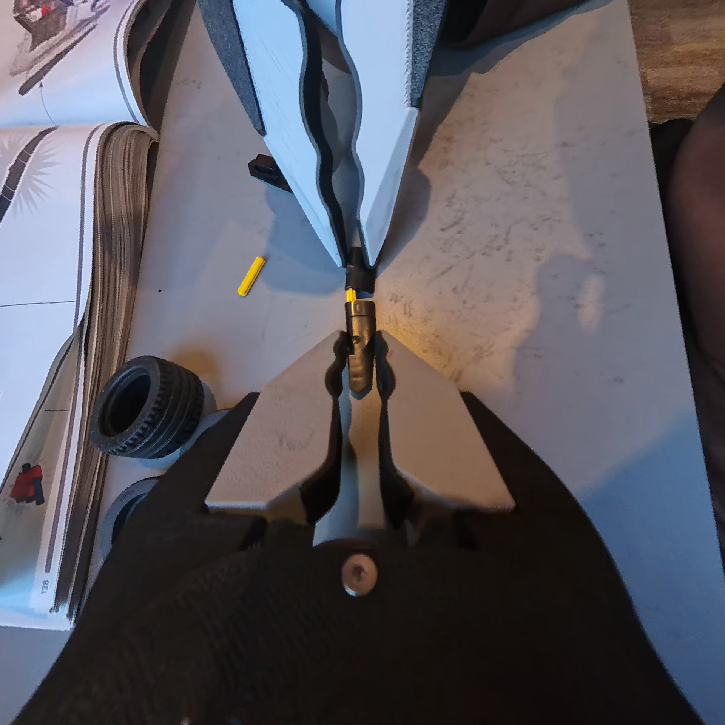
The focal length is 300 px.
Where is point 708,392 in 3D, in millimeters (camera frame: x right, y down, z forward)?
(160, 14, 141)

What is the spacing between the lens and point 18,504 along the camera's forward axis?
0.135m

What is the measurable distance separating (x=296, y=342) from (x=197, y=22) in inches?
9.94

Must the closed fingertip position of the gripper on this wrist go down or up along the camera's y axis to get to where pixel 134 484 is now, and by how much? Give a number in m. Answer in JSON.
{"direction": "down", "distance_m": 0.069}

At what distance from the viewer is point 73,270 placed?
0.148 meters

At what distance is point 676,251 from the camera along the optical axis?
15.5 centimetres

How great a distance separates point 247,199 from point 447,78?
143 millimetres

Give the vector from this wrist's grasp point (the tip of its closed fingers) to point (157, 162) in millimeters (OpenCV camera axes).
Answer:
(-129, -112, 40)

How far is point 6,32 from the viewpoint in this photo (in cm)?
22.1

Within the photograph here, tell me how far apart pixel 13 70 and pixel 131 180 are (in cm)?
13.7

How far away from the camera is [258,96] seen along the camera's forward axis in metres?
0.124

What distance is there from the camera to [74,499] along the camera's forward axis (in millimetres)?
135

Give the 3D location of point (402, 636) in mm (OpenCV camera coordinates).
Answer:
(6, 39, 43)

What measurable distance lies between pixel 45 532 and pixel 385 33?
0.237m

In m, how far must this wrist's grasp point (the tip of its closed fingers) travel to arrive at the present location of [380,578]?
0.114

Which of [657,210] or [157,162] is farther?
[157,162]

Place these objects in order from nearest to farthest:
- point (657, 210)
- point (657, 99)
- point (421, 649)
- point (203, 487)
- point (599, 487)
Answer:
point (421, 649), point (203, 487), point (599, 487), point (657, 210), point (657, 99)

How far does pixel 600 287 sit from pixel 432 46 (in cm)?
12.7

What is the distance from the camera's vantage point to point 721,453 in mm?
138

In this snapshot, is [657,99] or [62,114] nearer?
[62,114]

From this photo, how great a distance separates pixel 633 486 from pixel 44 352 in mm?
274

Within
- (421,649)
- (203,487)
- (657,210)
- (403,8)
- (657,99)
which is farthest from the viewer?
(657,99)

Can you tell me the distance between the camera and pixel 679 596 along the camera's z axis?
0.120 metres

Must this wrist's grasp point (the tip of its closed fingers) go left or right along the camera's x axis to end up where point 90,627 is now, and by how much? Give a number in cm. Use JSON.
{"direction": "left", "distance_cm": 4.2}

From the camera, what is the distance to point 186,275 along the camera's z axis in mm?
172

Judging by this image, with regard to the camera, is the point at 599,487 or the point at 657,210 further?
the point at 657,210

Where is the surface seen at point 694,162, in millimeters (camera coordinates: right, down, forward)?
(175, -105, 160)
